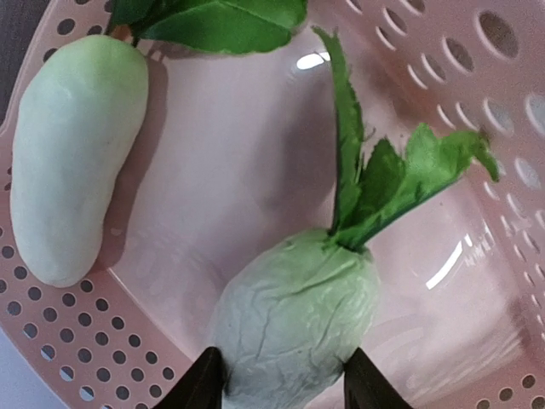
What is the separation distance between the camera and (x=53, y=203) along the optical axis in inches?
3.46

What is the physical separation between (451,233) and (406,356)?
0.074 m

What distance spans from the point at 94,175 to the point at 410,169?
0.341 ft

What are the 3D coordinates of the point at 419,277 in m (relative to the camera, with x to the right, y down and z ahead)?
(0.061, 0.028, 0.114)

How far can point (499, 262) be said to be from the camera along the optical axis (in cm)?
10.1

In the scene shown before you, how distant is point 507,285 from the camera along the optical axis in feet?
0.339

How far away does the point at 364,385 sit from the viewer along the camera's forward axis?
6.7 cm

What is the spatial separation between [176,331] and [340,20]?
0.185m

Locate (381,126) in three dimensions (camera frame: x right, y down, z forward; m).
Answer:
(0.037, -0.032, 0.098)

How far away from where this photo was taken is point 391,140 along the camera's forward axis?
0.323 feet

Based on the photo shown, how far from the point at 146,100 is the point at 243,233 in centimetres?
7.0

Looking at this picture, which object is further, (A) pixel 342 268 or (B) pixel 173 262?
(B) pixel 173 262

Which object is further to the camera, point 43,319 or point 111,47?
point 43,319

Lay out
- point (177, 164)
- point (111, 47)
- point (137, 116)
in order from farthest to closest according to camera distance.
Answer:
point (177, 164), point (137, 116), point (111, 47)

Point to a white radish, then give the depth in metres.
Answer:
[294,316], 0.074 metres

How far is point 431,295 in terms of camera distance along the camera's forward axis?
11.5cm

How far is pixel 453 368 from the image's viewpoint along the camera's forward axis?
0.127 meters

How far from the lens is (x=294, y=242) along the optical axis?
0.280 ft
